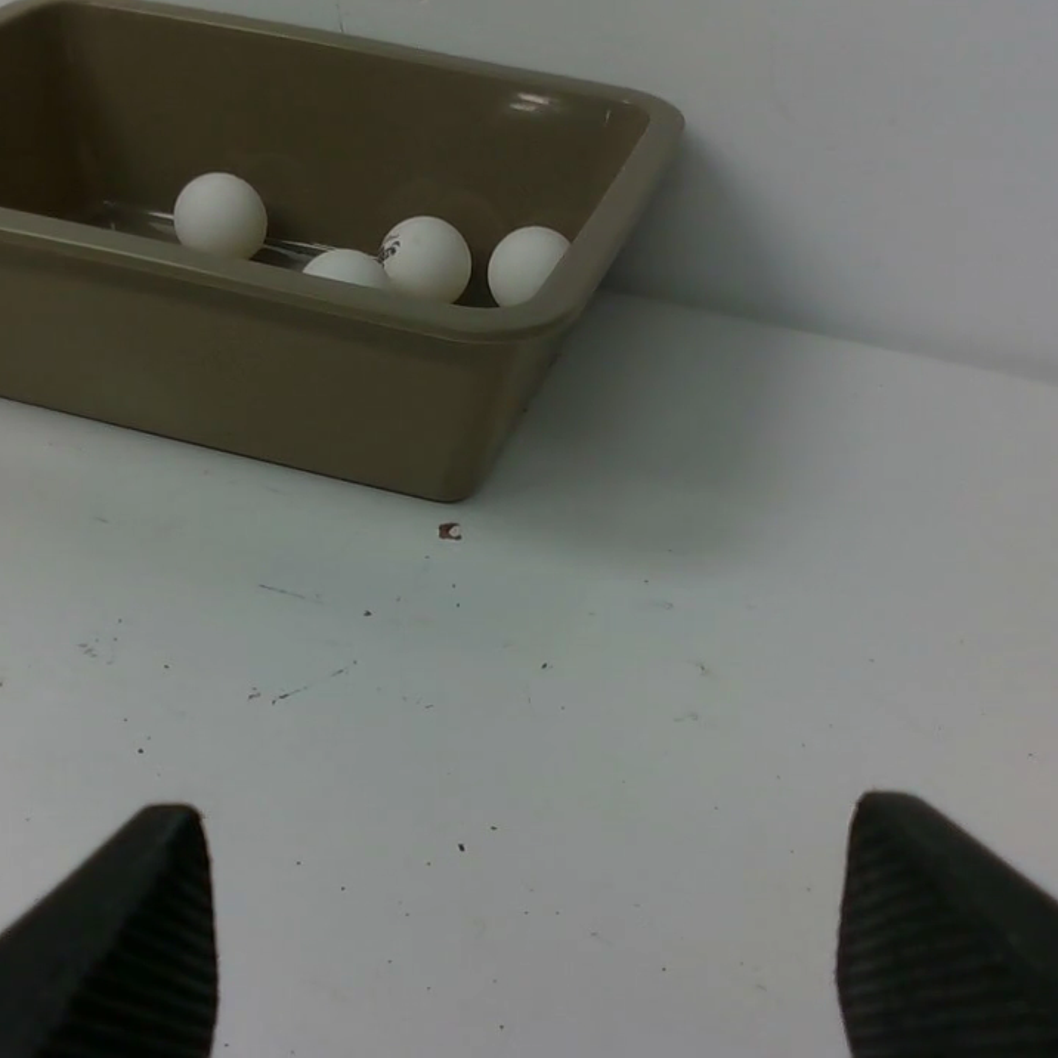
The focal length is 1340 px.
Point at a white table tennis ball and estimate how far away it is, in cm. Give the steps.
Pixel: (219, 217)
Endpoints: (176, 203), (267, 225)
Size in pixels = sqrt((267 - 176)^2 + (225 - 203)^2) = 94 px
True size ≈ 3.9 cm
Depth = focal length * true size / size in pixels = 1340 * 3.9 / 94 = 55.6 cm
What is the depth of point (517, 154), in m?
0.582
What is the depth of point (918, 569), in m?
0.471
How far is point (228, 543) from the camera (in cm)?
45.3
